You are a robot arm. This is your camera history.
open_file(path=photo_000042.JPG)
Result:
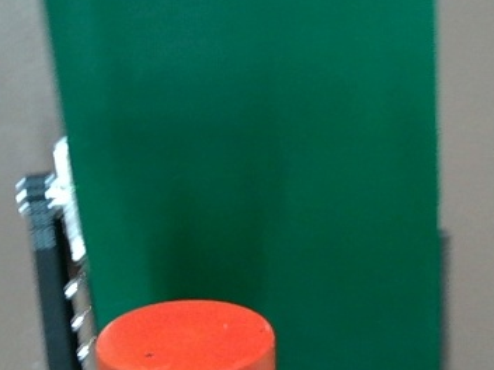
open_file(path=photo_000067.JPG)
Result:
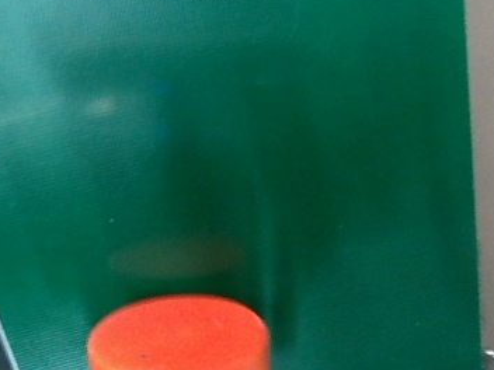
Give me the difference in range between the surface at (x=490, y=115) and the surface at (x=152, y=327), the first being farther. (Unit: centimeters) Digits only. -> 9.5
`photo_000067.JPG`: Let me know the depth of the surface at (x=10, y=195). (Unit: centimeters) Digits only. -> 15.2
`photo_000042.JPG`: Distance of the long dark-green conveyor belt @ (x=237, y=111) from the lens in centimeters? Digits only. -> 21.5
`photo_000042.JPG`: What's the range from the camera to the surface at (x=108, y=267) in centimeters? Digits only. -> 21.5
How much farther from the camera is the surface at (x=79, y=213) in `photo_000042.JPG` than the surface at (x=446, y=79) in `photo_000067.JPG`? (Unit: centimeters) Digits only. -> 5.5
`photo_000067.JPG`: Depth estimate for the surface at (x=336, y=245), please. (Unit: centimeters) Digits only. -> 16.4
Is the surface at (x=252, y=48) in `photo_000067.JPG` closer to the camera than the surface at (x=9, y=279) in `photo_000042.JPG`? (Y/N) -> Y
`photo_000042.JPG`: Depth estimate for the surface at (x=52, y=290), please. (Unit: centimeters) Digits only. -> 22.8
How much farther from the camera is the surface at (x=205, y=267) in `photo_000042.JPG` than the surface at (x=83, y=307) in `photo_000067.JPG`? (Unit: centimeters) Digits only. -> 6.0
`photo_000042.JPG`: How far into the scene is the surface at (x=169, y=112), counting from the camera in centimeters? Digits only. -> 21.1
